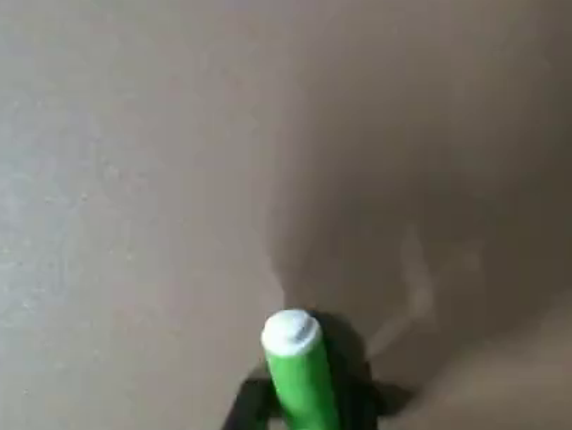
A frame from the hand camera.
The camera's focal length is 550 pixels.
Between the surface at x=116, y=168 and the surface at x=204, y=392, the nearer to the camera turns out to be the surface at x=116, y=168.
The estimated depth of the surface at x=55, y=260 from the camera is 14 centimeters.
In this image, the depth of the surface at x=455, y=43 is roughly 11 centimeters.
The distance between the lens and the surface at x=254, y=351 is 15 centimeters.
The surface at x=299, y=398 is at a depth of 14 centimeters.
